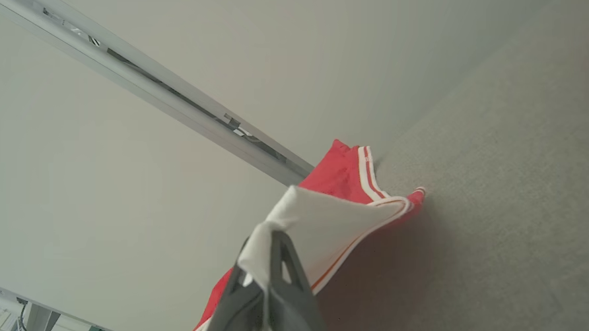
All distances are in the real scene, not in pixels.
Straight-line distance, the point at (457, 21) to the point at (263, 156): 15.7 inches.
Relative to the camera, the point at (263, 156) sits at a depth of 26.8 inches.
The point at (154, 113) appears at a camera distance of 24.6 inches.
The point at (131, 200) appears at a camera distance of 29.5 inches.
The 3D distance between the point at (131, 200) and the point at (230, 236) comes to 10.0 inches.
The range from the camera to the point at (26, 204) is 29.6 inches.
